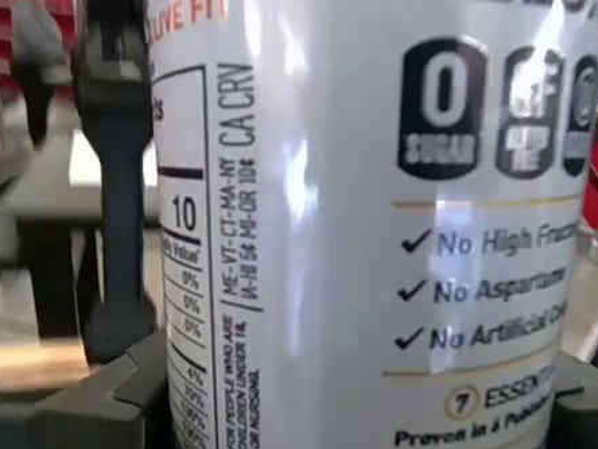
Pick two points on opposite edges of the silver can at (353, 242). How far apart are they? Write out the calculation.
True span ≈ 5.1 cm
Edge pixels: (162, 242), (575, 242)
Span in pixels = 575 − 162 = 413 px
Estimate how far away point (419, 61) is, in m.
0.041
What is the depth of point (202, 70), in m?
0.047
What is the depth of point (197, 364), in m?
0.055
